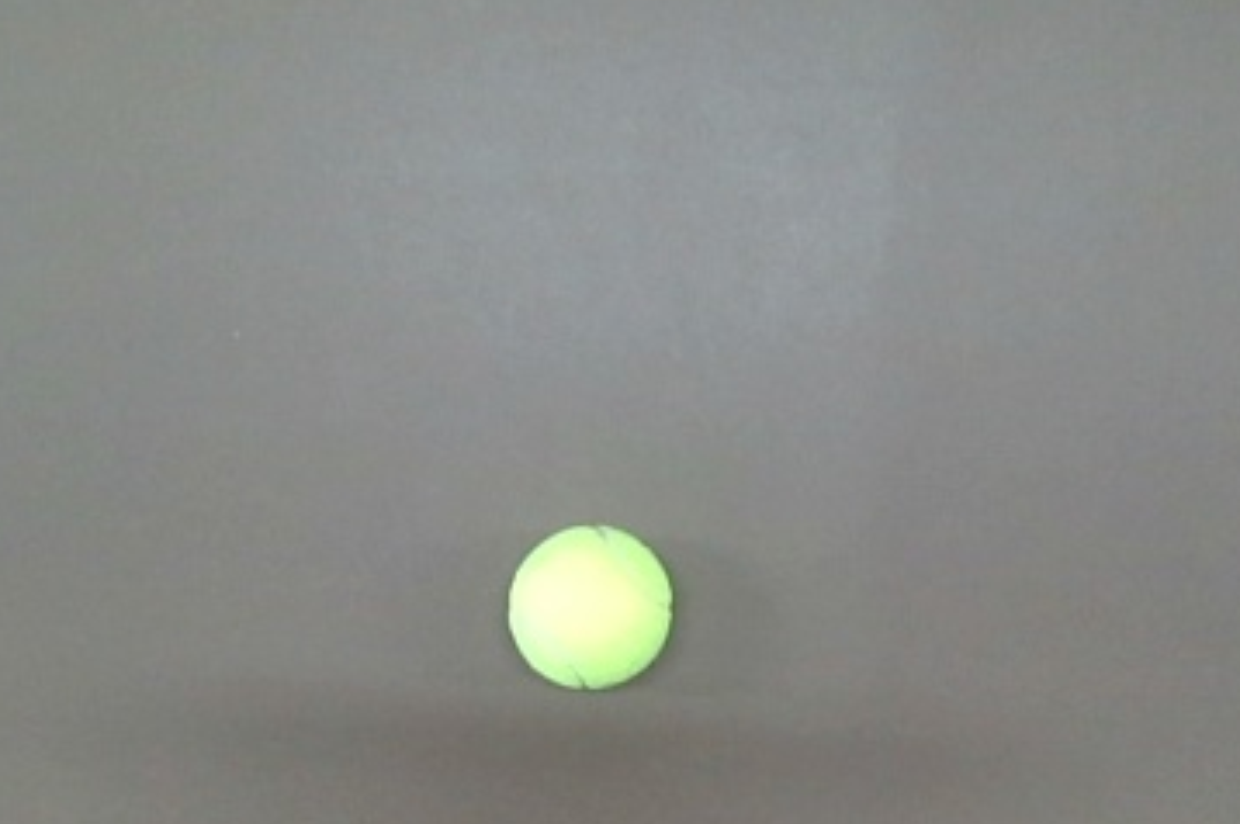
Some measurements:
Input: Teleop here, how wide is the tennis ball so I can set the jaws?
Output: Roughly 6.3 centimeters
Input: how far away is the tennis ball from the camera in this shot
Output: Roughly 52.6 centimeters
